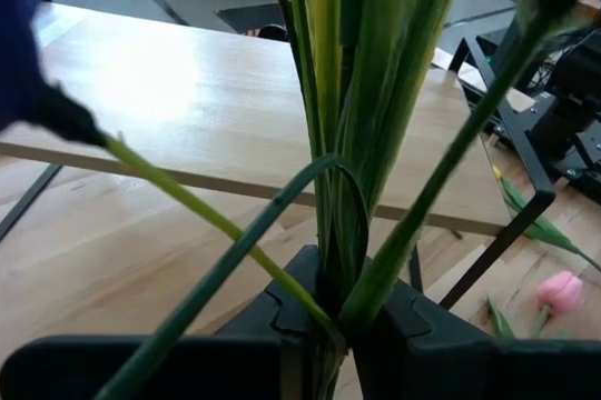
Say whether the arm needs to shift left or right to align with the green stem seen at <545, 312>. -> right
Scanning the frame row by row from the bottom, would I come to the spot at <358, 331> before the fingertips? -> yes
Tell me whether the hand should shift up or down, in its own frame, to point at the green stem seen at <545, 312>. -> down
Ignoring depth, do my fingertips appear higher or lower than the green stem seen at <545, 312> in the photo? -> higher
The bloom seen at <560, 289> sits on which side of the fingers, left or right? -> right
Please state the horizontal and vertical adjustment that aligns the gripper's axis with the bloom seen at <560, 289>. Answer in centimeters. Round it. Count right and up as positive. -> 24, -14
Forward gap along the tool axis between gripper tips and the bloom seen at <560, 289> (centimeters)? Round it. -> 20
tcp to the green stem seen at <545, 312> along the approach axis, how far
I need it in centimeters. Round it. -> 19
